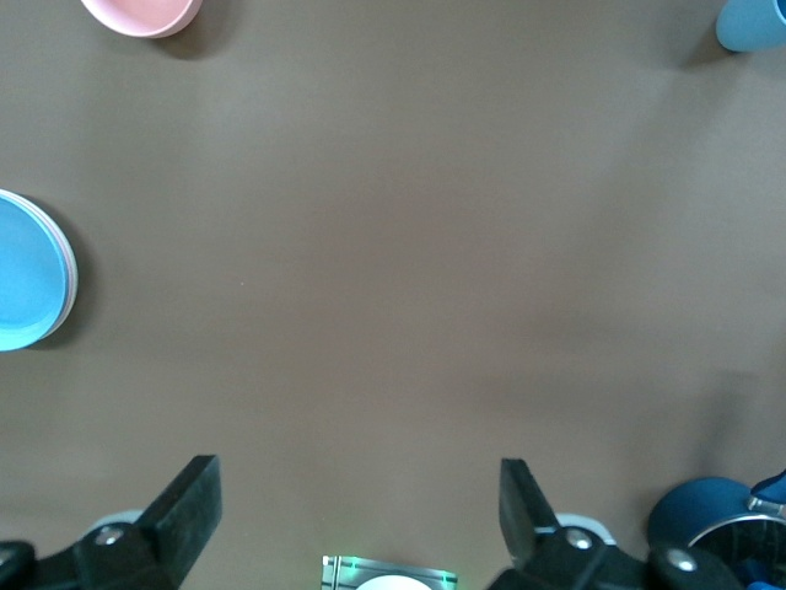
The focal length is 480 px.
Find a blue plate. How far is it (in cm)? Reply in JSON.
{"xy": [27, 274], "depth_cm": 60.0}
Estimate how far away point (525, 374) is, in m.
0.600
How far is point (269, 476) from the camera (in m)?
0.659
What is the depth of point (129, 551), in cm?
10.1
